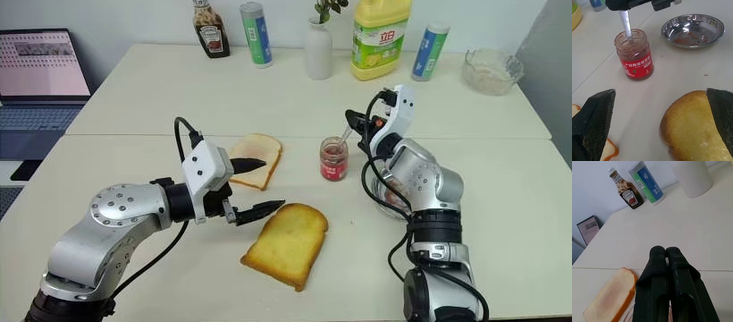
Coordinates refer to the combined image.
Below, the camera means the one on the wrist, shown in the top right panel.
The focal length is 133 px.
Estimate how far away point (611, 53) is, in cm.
32.8
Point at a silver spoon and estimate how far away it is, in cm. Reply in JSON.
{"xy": [626, 27], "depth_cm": 21.1}
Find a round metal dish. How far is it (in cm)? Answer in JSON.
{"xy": [693, 28], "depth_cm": 33.2}
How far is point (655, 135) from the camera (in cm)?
18.2
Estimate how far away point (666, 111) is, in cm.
18.5
